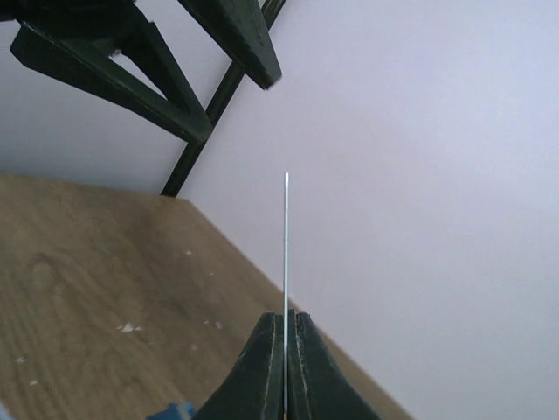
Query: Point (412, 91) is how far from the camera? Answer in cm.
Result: 61.6 centimetres
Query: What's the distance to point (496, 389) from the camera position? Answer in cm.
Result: 52.7 centimetres
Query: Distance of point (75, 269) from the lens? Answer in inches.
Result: 17.3 inches
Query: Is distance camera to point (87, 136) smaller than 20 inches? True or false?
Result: False
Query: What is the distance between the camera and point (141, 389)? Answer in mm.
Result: 345 millimetres
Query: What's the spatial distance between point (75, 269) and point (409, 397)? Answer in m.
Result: 0.571 metres
